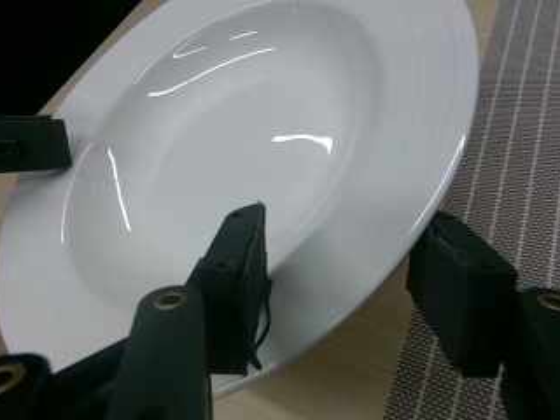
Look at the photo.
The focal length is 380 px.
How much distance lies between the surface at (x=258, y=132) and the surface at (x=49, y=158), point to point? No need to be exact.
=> 10 centimeters
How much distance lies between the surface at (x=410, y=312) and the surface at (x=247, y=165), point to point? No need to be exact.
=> 10 centimeters
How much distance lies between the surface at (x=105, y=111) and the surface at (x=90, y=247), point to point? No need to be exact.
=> 8 centimeters
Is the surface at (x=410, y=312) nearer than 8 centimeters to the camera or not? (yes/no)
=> no
